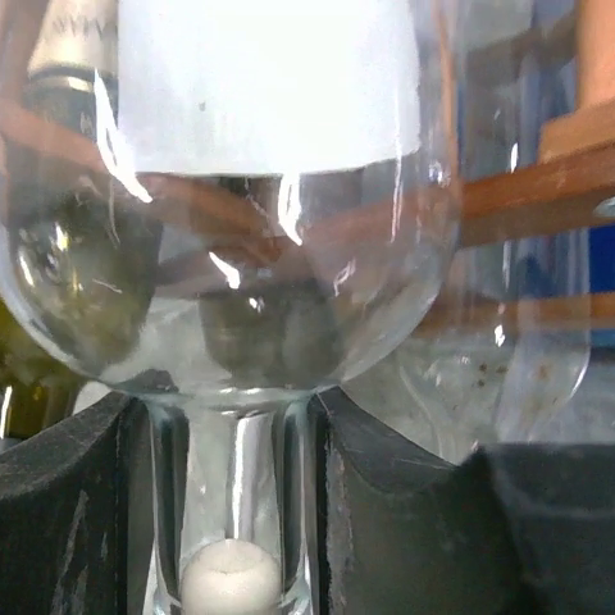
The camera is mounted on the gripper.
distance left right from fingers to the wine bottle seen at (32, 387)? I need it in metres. Left 0.07 metres.
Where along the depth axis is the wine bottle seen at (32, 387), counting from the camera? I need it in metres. 0.18 metres.
